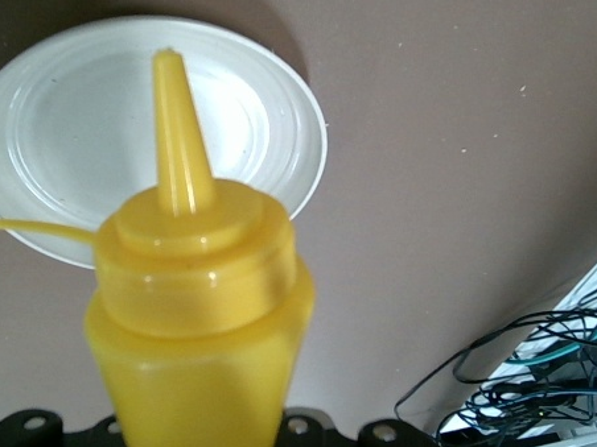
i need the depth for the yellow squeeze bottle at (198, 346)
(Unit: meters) 0.095
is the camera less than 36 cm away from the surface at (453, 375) no
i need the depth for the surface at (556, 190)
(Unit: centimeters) 45.6
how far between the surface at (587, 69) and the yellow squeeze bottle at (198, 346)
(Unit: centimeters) 35.3
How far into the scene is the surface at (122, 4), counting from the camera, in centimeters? 23.3
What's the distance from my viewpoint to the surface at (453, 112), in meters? 0.349
